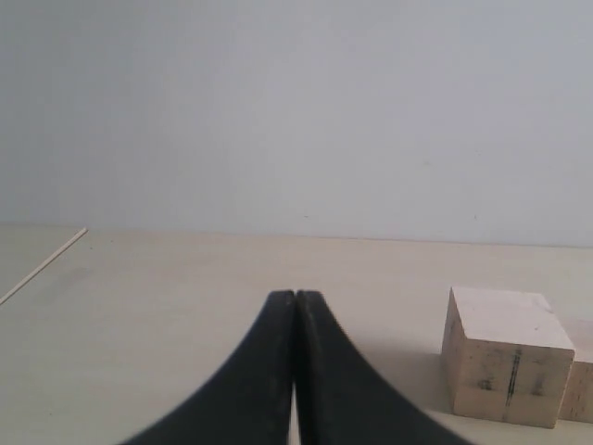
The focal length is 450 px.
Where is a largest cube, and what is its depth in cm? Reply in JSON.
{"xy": [503, 366], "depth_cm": 36.1}
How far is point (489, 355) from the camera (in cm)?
36.1
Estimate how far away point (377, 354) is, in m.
0.45
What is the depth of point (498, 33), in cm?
58.0
